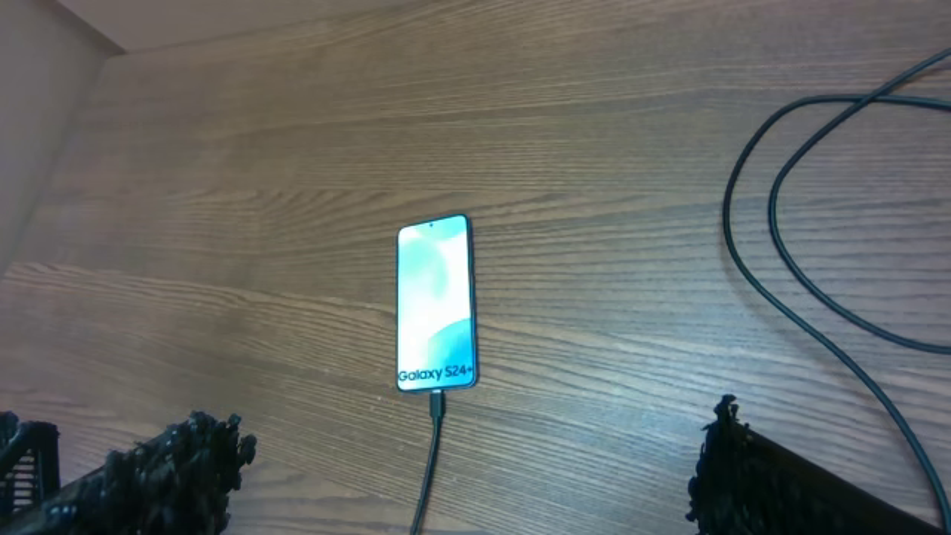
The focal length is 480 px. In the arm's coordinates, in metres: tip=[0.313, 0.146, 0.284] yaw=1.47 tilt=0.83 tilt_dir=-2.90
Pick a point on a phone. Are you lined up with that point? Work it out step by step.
Phone: pixel (437, 351)
Spot straight below the gripper: (610, 437)
Gap right in the picture: about -0.139 m
Gap up in the picture: about 0.070 m
Picture right, in the arm's axes = (cos(yaw), sin(yaw)) = (cos(1.47), sin(1.47)) = (0.101, 0.995)
Picture up, in the arm's axes = (-sin(yaw), cos(yaw)) = (-0.995, 0.101)
Move = gap right * picture right + gap up * picture up = -0.139 * (0.101, 0.995) + 0.070 * (-0.995, 0.101) = (-0.084, -0.131) m
New position = tip + move = (0.313, 0.146) + (-0.084, -0.131) = (0.229, 0.015) m
Distance to move = sqrt((-0.084)^2 + (-0.131)^2) = 0.156 m
Lined up (within 0.02 m)? 0.156 >= 0.02, so no
